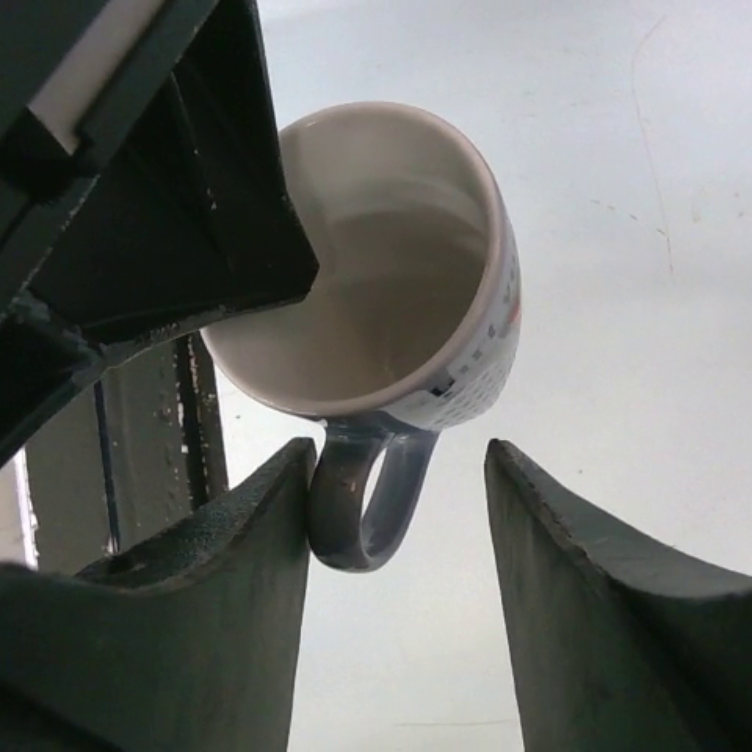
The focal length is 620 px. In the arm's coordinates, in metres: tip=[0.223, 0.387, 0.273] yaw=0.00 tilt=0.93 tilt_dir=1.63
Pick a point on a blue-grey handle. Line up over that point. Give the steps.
Blue-grey handle: pixel (354, 539)
Spot straight below the gripper: (403, 449)
Error right in the picture: about -0.010 m
Error up in the picture: about -0.019 m
Picture right, in the arm's axes = (cos(yaw), sin(yaw)) = (cos(0.00), sin(0.00)) = (1.000, 0.000)
Picture up, in the arm's axes = (-sin(yaw), cos(yaw)) = (0.000, 1.000)
Move = error right * picture right + error up * picture up = -0.010 * (1.000, 0.000) + (-0.019) * (0.000, 1.000) = (-0.010, -0.019) m
New position = tip + move = (0.223, 0.387) + (-0.010, -0.019) = (0.213, 0.368) m
Distance to move = sqrt((-0.010)^2 + (-0.019)^2) = 0.021 m
Already lined up (within 0.02 m)? 0.021 >= 0.02, so no
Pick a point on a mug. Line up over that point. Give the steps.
Mug: pixel (395, 351)
Spot straight below the gripper: (403, 449)
Error right in the picture: about -0.006 m
Error up in the picture: about 0.026 m
Picture right, in the arm's axes = (cos(yaw), sin(yaw)) = (cos(0.00), sin(0.00)) = (1.000, 0.000)
Picture up, in the arm's axes = (-sin(yaw), cos(yaw)) = (0.000, 1.000)
Move = error right * picture right + error up * picture up = -0.006 * (1.000, 0.000) + 0.026 * (0.000, 1.000) = (-0.006, 0.026) m
New position = tip + move = (0.223, 0.387) + (-0.006, 0.026) = (0.217, 0.413) m
Distance to move = sqrt((-0.006)^2 + 0.026^2) = 0.027 m
Already lined up (within 0.02 m)? 0.027 >= 0.02, so no
